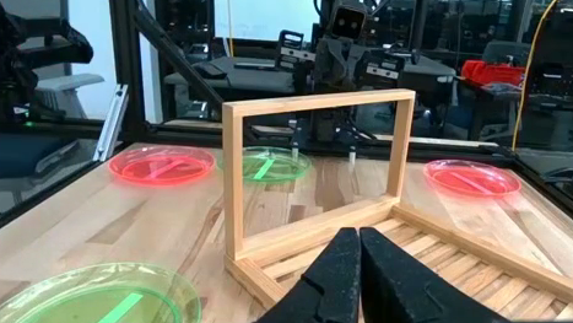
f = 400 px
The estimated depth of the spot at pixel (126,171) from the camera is 64.1 centimeters.
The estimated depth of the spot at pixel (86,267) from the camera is 41.2 centimeters.
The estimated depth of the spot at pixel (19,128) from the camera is 82.1 centimeters.
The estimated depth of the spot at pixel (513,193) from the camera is 62.0 centimeters.
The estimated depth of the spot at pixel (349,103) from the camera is 42.2 centimeters.
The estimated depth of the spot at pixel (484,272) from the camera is 40.7 centimeters.
